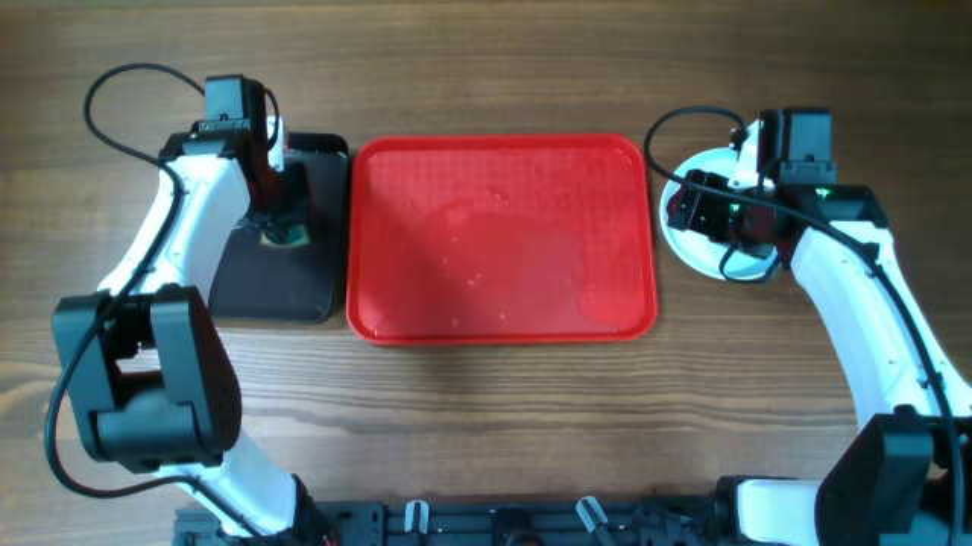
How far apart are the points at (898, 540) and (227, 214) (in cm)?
54.4
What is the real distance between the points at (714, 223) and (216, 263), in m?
0.496
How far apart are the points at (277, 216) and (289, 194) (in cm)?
2.8
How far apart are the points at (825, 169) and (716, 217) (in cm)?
13.8
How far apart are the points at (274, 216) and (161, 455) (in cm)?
36.0
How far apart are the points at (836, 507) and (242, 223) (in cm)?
64.7
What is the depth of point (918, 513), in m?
0.438
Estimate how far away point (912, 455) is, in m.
0.407
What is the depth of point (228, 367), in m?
0.503
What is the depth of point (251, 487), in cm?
59.2
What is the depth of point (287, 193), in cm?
78.6
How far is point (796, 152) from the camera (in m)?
0.615
